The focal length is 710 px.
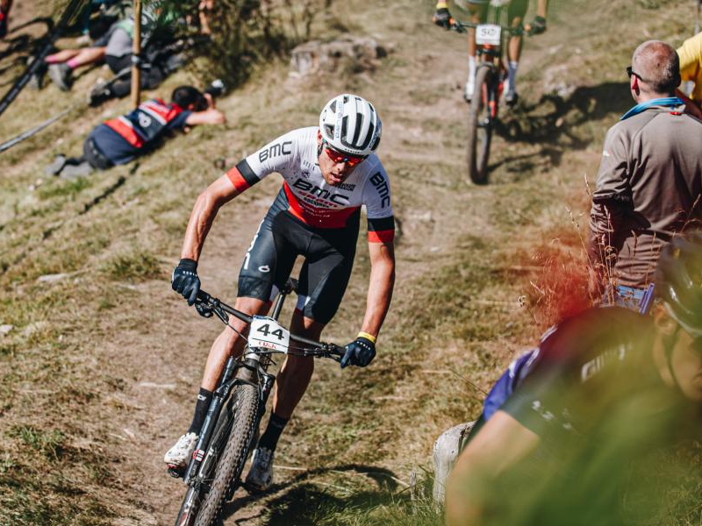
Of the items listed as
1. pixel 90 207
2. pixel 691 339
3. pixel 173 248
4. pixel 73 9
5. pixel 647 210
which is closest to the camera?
pixel 691 339

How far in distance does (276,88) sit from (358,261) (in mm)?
4604

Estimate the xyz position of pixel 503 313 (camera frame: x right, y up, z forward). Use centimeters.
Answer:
(130, -43, 606)

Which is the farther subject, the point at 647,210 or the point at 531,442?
the point at 647,210

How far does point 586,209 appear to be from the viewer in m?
6.56

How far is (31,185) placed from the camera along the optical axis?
9.61 m

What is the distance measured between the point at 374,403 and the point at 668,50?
10.1 feet

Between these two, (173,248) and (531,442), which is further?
(173,248)

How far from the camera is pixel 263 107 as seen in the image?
10.4 m

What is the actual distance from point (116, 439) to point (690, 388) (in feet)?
12.4

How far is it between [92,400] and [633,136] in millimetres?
3900

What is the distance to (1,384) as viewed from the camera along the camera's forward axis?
5.05 metres

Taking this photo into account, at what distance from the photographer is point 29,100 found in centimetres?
1257

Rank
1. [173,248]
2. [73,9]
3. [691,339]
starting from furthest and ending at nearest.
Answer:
1. [173,248]
2. [73,9]
3. [691,339]

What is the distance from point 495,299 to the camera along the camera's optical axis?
248 inches

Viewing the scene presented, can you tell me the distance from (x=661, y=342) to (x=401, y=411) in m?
3.30

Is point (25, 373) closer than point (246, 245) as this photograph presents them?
Yes

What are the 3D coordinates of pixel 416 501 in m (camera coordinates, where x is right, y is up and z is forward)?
(0.34, -1.26, 3.75)

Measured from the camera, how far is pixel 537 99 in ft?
33.5

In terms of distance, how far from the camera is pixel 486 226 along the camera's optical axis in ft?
25.1

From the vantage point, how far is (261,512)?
4186 mm

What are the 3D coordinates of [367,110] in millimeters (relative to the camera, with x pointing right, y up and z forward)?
(86, 807, 3784)

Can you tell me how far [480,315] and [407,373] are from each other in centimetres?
95
